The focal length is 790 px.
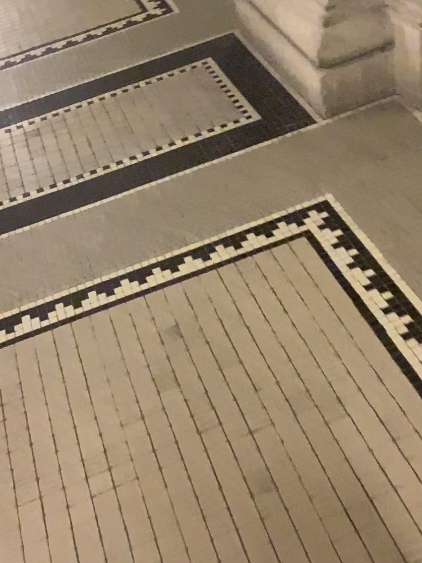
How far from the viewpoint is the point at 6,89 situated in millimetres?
2783

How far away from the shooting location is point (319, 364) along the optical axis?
1.54 m

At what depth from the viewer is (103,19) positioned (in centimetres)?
311

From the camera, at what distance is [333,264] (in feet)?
5.69

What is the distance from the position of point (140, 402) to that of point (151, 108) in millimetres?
1189

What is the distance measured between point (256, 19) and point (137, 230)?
34.4 inches

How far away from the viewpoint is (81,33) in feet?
9.97

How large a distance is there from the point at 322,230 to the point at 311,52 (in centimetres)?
65

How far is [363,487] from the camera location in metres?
1.32

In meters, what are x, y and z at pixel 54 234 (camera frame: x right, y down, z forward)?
(-0.41, -0.12, 2.05)

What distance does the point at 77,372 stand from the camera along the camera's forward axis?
1653 millimetres

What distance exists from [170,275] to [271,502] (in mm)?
654

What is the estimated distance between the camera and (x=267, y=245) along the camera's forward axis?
6.02 feet

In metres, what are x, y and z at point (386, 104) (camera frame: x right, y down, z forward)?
(0.48, -0.49, 2.18)

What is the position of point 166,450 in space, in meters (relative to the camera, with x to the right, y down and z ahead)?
(-0.08, 0.31, 1.46)

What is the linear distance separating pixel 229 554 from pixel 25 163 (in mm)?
1464

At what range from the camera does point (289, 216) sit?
190 centimetres
